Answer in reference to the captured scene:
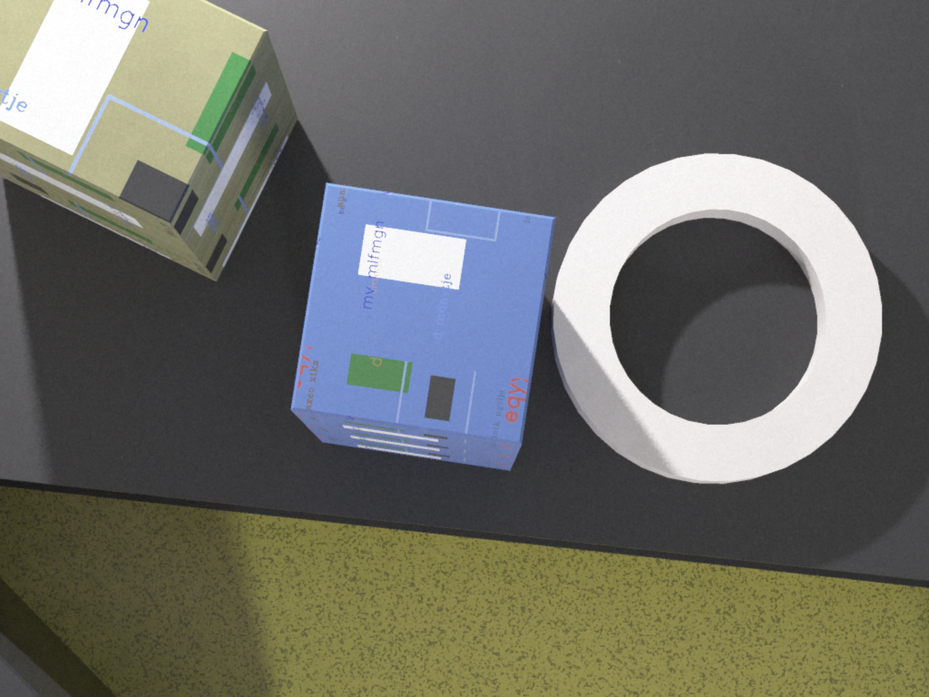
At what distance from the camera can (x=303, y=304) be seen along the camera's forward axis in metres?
1.04

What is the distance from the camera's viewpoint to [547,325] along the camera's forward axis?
1042 millimetres

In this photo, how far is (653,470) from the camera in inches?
40.55

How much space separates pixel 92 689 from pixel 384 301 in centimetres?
37.2

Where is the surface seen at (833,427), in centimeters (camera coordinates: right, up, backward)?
(12.9, -2.8, -101.5)

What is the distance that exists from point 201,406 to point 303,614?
0.639 feet

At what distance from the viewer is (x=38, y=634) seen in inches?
45.70

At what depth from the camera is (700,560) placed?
1.20 metres

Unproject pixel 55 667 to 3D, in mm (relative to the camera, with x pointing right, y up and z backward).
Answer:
(-158, -123, -1125)

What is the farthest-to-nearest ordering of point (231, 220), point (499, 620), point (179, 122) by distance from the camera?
point (499, 620) > point (231, 220) > point (179, 122)

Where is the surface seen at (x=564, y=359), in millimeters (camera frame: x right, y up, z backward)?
(35, -4, -1017)

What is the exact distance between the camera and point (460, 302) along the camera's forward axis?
0.85 meters

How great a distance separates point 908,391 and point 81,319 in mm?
297

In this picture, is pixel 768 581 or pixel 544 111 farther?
pixel 768 581

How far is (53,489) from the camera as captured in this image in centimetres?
120.3

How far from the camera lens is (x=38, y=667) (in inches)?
42.78

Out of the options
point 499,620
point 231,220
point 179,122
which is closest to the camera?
point 179,122

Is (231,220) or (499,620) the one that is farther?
(499,620)

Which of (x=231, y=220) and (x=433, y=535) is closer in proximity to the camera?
(x=231, y=220)

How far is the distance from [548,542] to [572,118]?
0.735 ft

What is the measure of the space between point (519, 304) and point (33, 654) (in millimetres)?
338

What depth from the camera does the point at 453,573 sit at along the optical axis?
1212 millimetres

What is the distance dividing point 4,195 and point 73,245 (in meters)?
0.03
